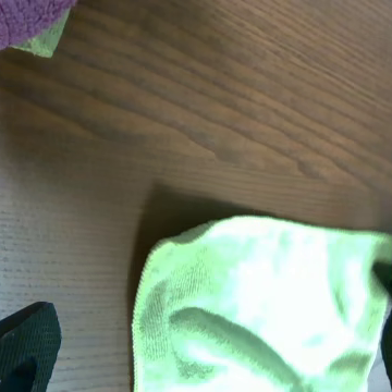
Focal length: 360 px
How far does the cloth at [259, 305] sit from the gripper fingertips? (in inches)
8.1
